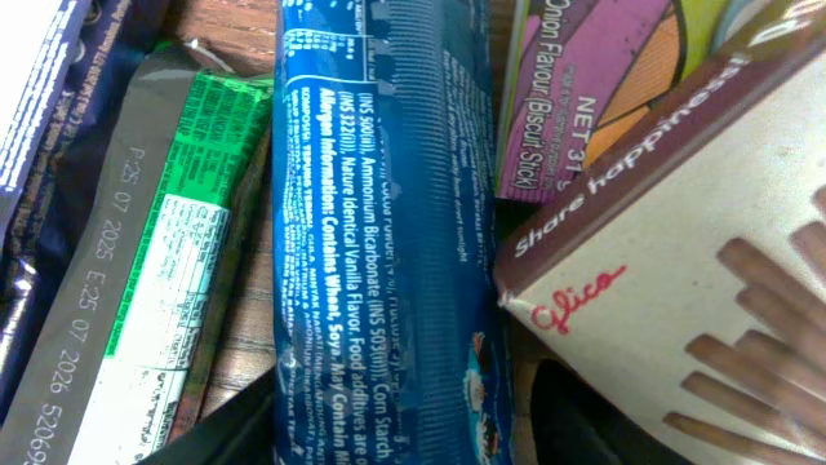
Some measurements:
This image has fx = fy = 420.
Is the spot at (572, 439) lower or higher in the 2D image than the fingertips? Lower.
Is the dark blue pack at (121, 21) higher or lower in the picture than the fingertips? Higher.
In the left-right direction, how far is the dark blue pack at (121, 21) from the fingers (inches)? Left by 2.5 inches.
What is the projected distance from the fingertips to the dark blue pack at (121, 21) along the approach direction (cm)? 2.9 centimeters.
